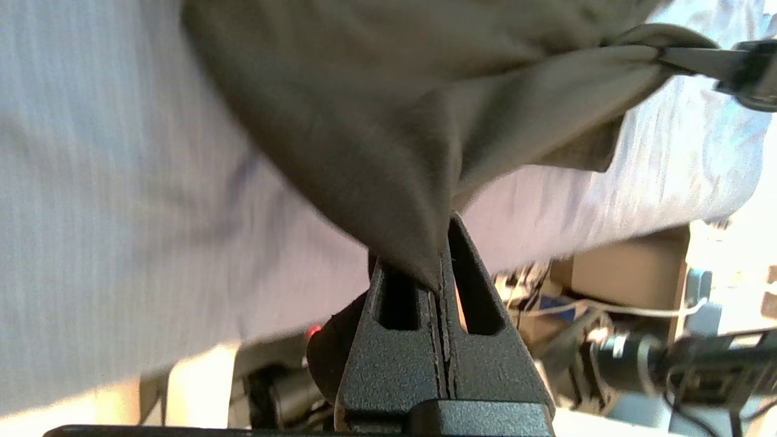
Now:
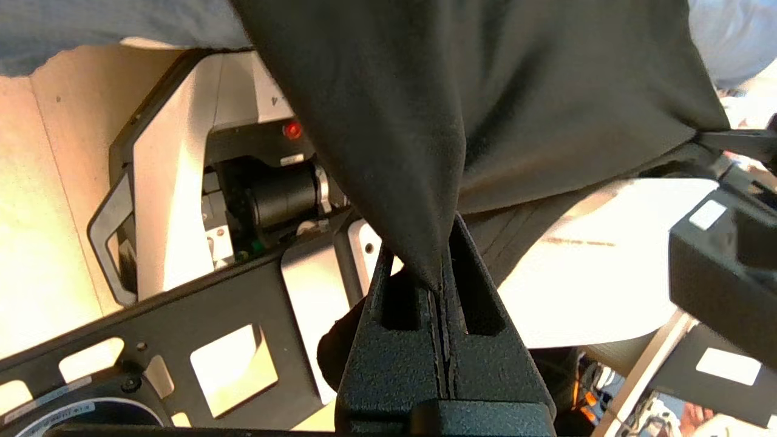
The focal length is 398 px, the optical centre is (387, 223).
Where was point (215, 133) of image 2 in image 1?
[241, 350]
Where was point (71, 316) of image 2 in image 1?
out of view
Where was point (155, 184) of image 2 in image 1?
[184, 408]
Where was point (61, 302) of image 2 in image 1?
out of view
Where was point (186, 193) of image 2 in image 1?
[213, 414]
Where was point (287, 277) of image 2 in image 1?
out of view
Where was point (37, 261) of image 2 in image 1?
out of view
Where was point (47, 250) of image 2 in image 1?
out of view
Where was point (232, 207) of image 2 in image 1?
[254, 406]
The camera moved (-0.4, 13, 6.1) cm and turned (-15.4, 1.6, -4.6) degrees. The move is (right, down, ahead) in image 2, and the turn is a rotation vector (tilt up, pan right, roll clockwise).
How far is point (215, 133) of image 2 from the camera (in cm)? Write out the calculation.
Match in image 1: (241, 350)
Lens distortion: small
Corrected for the turn = (241, 350) rotated by (15.4, -1.6, 4.6) degrees = (230, 228)
Disparity in y = 228 − 133 = 95 px
Pixels from centre = 228 − 223 = 5 px
Depth = (focal length × move down − pixels from centre × move ahead) ÷ disparity = (398 × 13 − 5 × 6.1) ÷ 95 = (5174 − 30.5) ÷ 95 = 5143.5 ÷ 95 = 54.1 cm
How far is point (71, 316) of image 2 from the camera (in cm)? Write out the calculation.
Match in image 1: out of view, so can't triangulate
Estimated depth ≈ 76.3 cm
